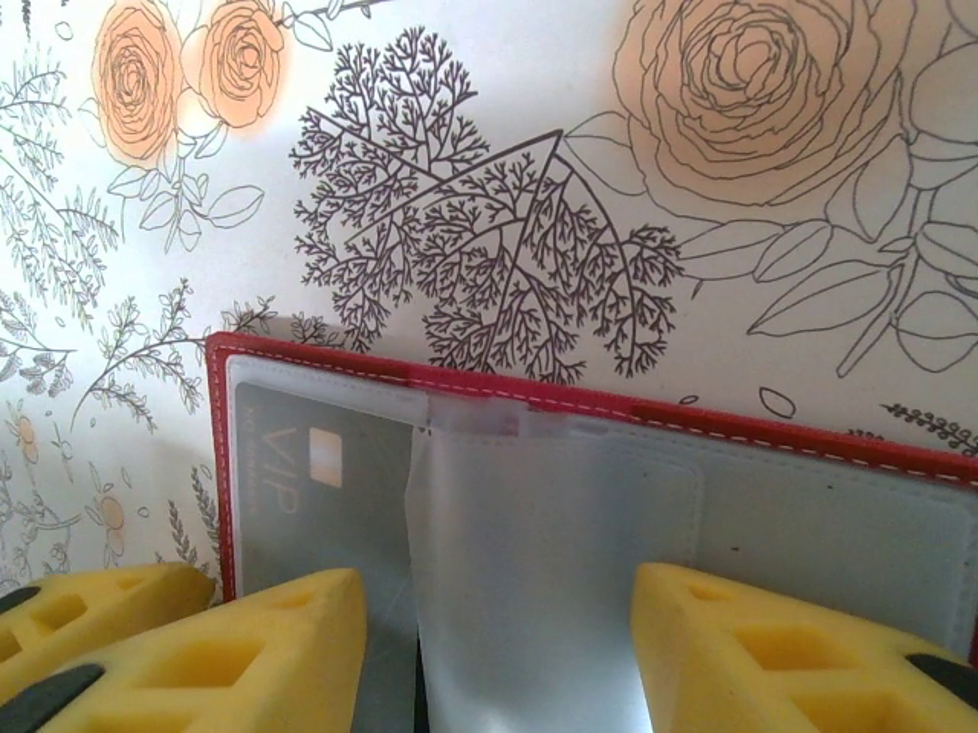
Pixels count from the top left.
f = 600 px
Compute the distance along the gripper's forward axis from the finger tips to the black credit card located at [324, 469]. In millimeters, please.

around 28 millimeters

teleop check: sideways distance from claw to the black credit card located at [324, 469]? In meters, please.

left: 0.03 meters

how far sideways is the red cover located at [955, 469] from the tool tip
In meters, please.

right: 0.06 meters

